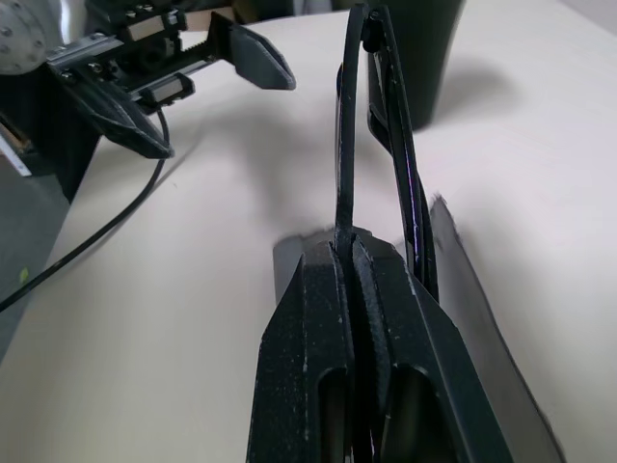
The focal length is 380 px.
> Can you tell me which is farther away, point (181, 155) or point (335, 318)?
point (181, 155)
> How much is the distance from point (335, 318) to point (84, 97)? In m, please. Leave out the unit.
0.189
> whats closer to the camera point (359, 296) or point (84, 97)
point (359, 296)
> How far is it from point (252, 33) over to point (344, 324)? In m, please. Leave out the unit.
0.203
> Say how much deeper point (225, 182) sits than point (344, 324). In m, please. Leave out the unit.
0.257
> Between point (225, 182) and point (359, 296), how far is it? In m, please. Leave out the unit.
0.263
> How much distance separates the camera from point (252, 33)? In m, please. Leave out the unit.
0.215
